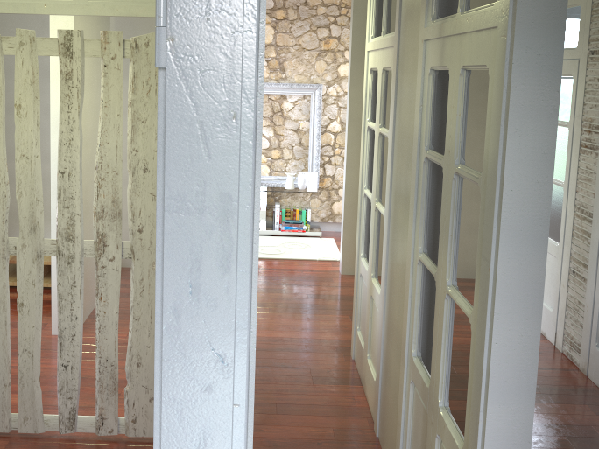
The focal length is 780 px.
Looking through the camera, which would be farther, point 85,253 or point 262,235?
point 262,235

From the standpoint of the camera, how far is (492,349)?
2.30 meters

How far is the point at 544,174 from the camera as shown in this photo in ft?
7.24

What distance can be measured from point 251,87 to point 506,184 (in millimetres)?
1405

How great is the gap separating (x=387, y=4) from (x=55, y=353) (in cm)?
314

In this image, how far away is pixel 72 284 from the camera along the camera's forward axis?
12.9ft

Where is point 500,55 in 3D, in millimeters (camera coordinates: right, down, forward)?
(568, -480, 2217)

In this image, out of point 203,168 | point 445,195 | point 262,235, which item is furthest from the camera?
point 262,235

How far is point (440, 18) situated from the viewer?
3.07 metres

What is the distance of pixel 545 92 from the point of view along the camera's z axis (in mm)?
2162

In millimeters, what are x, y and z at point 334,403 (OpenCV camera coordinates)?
(200, 1057, 4683)

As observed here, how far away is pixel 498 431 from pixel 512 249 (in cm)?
54

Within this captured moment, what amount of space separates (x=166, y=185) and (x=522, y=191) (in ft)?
4.85

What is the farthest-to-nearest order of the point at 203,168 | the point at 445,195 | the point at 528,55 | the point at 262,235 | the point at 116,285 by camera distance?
the point at 262,235 → the point at 116,285 → the point at 445,195 → the point at 528,55 → the point at 203,168

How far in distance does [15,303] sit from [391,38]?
3894 millimetres

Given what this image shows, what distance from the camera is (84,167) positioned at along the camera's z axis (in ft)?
18.6

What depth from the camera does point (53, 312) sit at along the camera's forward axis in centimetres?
554

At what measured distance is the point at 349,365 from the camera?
5.30 m

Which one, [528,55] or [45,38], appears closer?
[528,55]

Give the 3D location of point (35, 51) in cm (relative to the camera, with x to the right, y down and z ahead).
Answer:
(-130, -85, 369)

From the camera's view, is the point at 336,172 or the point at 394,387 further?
the point at 336,172

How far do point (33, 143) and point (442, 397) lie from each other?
227 centimetres

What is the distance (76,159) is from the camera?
3.79 metres
